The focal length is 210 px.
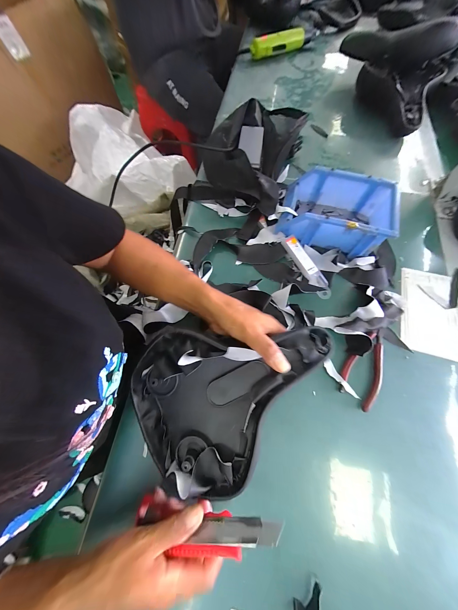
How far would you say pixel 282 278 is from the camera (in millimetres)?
369

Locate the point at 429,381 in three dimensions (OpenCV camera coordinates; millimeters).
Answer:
(299, 115, 311)

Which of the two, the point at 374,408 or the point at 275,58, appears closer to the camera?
the point at 374,408

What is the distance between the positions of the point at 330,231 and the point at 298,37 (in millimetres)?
867

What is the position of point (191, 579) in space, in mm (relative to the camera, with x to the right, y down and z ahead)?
(-33, 243, 184)

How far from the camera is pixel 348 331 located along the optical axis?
1.007 feet

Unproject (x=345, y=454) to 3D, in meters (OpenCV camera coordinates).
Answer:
(0.158, 0.204, 0.283)

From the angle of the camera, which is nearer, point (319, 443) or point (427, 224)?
point (319, 443)

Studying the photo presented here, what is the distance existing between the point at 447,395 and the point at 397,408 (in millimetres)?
78

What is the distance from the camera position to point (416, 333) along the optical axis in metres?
0.334

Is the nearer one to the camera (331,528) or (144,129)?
(331,528)

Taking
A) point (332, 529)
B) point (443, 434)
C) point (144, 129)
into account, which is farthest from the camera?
point (144, 129)

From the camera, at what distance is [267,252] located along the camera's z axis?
385 millimetres

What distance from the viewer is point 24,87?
1037 mm

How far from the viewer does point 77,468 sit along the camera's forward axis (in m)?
0.186

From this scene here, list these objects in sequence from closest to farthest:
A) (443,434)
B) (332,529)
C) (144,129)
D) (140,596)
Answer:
(140,596) → (332,529) → (443,434) → (144,129)

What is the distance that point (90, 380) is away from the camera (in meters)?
0.181

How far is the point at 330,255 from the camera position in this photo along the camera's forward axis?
1.209ft

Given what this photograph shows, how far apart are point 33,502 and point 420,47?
1.041 meters

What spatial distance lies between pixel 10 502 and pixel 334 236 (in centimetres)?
46.0

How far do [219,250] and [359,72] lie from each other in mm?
713

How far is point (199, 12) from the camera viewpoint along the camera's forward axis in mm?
849

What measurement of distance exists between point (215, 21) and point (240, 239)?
4.120 ft
